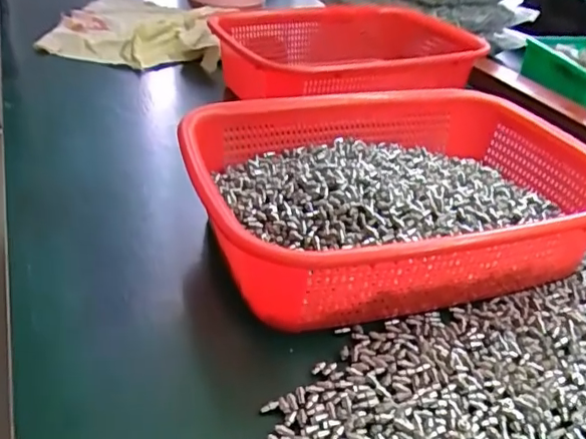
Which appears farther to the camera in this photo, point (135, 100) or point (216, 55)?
point (216, 55)

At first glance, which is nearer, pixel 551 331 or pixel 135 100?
pixel 551 331

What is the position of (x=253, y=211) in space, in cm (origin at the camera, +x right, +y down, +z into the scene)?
(-2.7, -0.5, 38.8)

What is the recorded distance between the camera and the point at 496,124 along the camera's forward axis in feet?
1.626

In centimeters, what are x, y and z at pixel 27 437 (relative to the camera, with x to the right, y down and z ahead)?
(-12.8, 10.5, 27.8)

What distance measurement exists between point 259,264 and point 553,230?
0.577ft

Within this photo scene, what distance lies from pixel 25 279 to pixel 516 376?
0.302 meters

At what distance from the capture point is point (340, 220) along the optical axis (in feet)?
1.226

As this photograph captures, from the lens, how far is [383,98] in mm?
494

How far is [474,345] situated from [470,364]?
0.052 feet

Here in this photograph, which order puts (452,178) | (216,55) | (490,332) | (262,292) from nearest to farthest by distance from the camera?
(262,292) < (490,332) < (452,178) < (216,55)

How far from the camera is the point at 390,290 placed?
33.6 cm

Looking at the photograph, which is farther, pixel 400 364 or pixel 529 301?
pixel 529 301

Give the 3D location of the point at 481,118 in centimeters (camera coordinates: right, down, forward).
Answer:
(16.3, -8.8, 50.1)

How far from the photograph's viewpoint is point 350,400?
30.0 cm

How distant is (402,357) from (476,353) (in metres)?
0.044

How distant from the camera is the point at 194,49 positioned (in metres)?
0.709

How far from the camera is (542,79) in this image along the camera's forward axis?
28.92 inches

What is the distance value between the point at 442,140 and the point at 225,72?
338 mm

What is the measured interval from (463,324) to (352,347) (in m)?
0.076

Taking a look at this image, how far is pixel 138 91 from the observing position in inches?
24.31

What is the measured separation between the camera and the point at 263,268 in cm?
29.4

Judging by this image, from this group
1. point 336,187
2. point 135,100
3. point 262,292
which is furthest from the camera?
point 135,100
